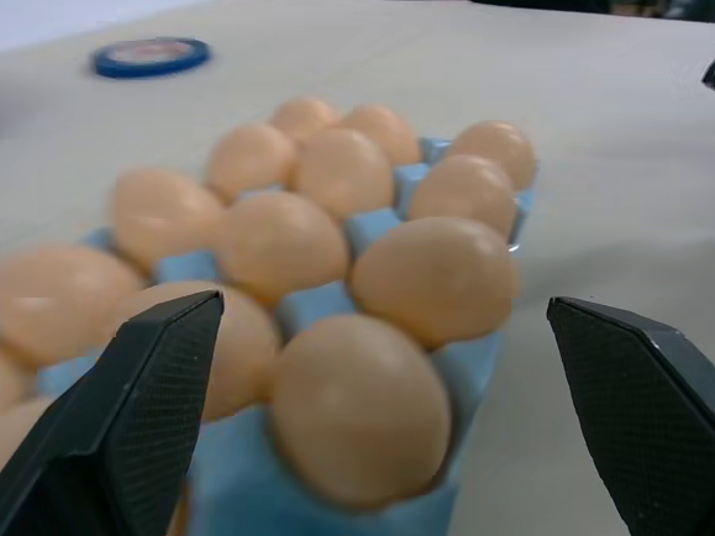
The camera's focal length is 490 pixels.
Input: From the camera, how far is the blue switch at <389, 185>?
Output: I can't spot any blue switch.
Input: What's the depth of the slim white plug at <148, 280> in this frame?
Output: No slim white plug in view, so I can't say.
